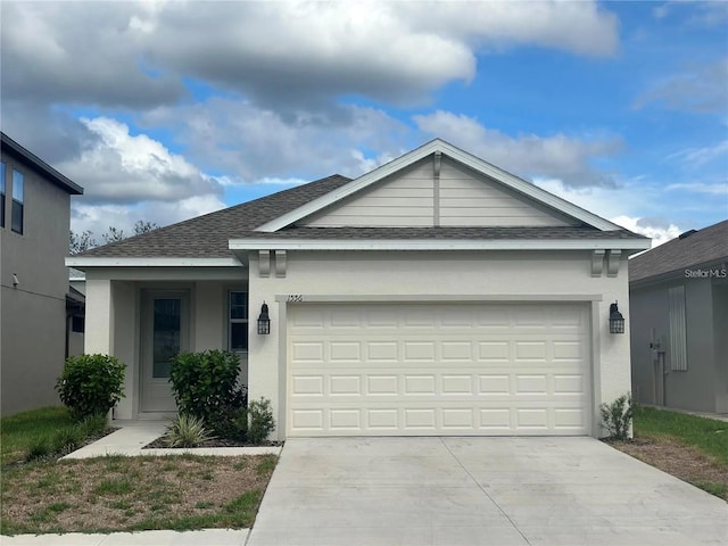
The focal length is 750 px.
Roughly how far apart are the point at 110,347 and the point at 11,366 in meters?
4.85

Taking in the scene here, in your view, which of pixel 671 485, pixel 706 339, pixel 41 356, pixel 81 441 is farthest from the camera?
pixel 41 356

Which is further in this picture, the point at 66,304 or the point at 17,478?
the point at 66,304

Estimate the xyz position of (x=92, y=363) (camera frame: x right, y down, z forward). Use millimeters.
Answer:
(-4659, 1553, 12891)

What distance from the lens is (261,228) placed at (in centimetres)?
1185

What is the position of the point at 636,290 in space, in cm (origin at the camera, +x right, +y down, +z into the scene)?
(705, 46, 1944)

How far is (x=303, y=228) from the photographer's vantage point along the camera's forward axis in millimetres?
12172

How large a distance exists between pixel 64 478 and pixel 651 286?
14487 mm

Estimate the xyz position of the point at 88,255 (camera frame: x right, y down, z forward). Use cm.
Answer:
(-503, -32, 1370)

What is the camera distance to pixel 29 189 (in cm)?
1769

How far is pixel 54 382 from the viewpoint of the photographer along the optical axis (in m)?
19.7

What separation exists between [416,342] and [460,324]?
2.44 feet

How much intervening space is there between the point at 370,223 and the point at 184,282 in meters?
4.62

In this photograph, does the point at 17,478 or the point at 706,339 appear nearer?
the point at 17,478

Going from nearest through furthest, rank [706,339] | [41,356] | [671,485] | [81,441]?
[671,485], [81,441], [706,339], [41,356]

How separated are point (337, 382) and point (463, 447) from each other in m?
2.21

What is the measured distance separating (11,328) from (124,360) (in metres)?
4.09

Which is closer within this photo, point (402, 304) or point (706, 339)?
point (402, 304)

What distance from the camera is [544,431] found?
38.2 feet

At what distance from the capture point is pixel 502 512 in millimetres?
7426

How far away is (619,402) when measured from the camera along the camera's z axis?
449 inches

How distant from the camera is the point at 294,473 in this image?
9.10 meters

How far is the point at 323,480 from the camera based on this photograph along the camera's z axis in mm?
8727
